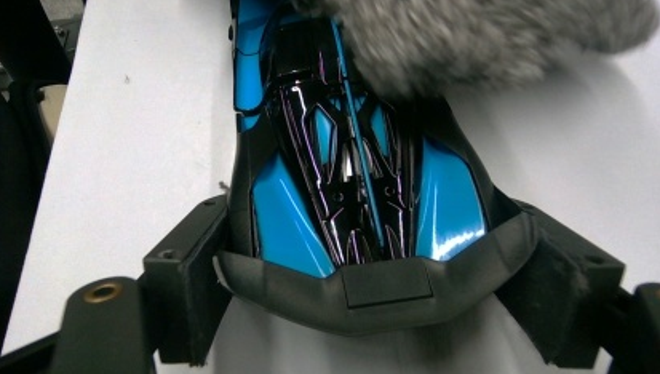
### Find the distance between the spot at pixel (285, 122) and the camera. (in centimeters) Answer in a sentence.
The spot at pixel (285, 122) is at a depth of 8.4cm.

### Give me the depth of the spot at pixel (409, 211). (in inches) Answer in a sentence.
The camera sees the spot at pixel (409, 211) at a depth of 2.9in.

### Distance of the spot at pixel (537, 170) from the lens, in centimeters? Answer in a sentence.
The z-distance from the camera to the spot at pixel (537, 170) is 11.7cm.

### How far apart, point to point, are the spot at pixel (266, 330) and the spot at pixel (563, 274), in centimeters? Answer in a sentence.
The spot at pixel (563, 274) lies at a distance from the spot at pixel (266, 330) of about 7.1cm.

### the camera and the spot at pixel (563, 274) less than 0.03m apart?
no

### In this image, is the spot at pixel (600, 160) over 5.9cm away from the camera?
yes

